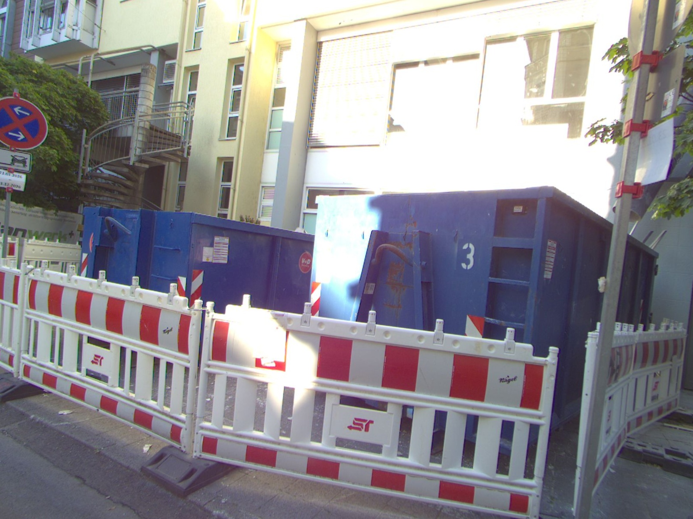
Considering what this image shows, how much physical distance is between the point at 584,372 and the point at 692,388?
180 inches

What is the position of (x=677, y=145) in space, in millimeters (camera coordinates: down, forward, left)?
(-396, 1589, -1200)

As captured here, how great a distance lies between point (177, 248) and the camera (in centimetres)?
457

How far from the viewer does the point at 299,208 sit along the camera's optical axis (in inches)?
483

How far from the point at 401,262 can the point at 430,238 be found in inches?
13.6

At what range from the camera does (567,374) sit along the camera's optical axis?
376cm

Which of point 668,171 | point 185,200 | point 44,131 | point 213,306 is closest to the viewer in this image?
point 668,171

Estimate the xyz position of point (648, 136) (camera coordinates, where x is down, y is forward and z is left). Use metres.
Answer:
(-0.47, 1.75, -1.21)

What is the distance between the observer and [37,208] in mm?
10452

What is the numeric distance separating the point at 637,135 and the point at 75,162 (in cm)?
1151

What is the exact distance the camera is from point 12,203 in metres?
9.80

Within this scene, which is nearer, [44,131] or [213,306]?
[213,306]

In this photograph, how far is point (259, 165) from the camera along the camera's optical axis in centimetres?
1302

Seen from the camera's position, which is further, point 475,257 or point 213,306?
point 213,306

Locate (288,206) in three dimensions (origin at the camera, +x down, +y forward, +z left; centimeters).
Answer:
(-140, 1183, 162)

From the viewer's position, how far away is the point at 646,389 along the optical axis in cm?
443

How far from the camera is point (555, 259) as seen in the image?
3.40 metres

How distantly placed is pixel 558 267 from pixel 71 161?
10.8 meters

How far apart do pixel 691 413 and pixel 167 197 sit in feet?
44.6

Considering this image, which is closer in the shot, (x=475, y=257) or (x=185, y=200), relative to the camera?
(x=475, y=257)

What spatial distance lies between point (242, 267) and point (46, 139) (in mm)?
2912

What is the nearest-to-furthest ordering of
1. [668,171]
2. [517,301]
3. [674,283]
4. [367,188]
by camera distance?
[668,171], [517,301], [674,283], [367,188]

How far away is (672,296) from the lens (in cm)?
752
